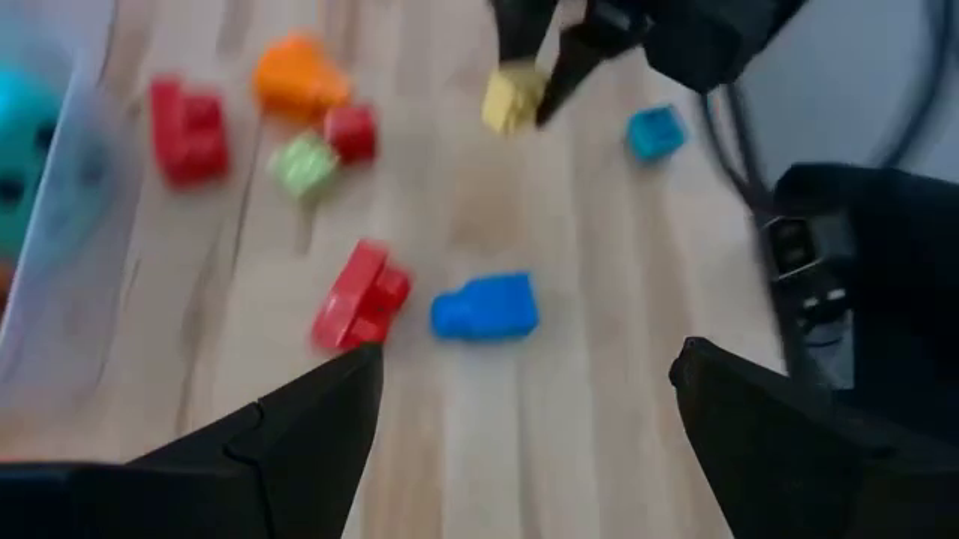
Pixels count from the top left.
### The orange plastic block at pixel x=301, y=83 and the yellow studded block at pixel x=517, y=83: which one is nearer to the camera?
The yellow studded block.

### How wide should I open the fingers to get around the yellow studded block at pixel x=517, y=83? Use centimetres.
3.0cm.

### How wide do my fingers need to spread to hold the orange plastic block at pixel x=301, y=83? Use centimetres.
5.5cm.

